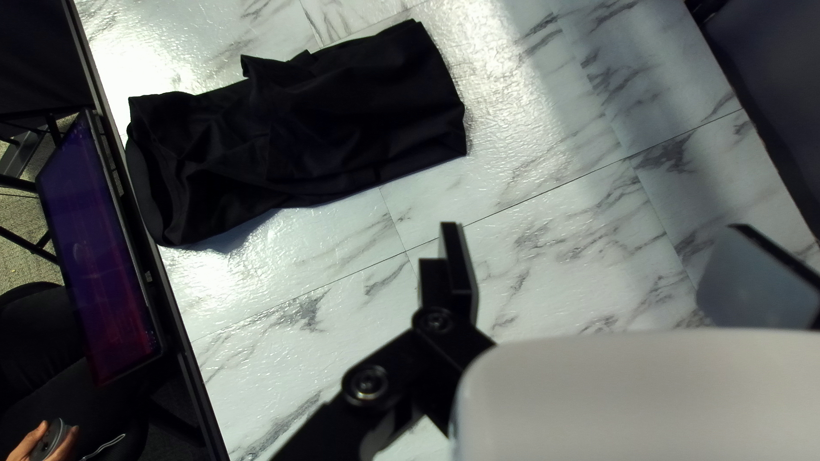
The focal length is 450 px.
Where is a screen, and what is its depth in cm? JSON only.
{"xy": [98, 256], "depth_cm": 61.6}
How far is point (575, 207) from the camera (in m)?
0.568
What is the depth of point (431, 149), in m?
0.584
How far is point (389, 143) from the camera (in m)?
0.579
